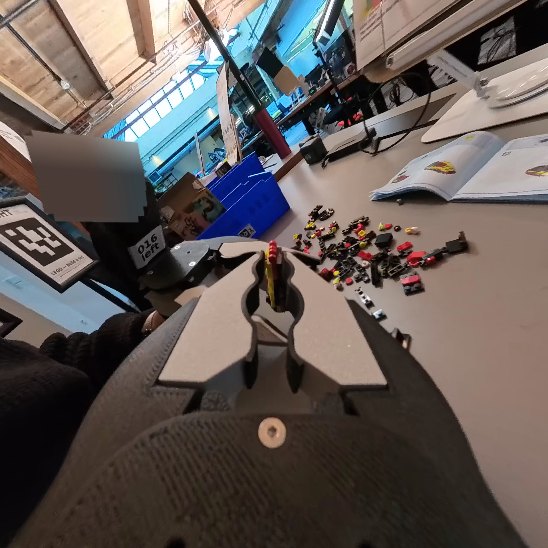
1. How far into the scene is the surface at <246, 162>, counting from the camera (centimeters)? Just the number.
95
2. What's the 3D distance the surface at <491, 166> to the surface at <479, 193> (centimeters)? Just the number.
5
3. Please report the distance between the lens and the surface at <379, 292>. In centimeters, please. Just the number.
24
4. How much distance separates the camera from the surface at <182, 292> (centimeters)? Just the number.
20
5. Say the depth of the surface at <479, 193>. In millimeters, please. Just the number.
244
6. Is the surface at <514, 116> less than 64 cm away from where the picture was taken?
yes
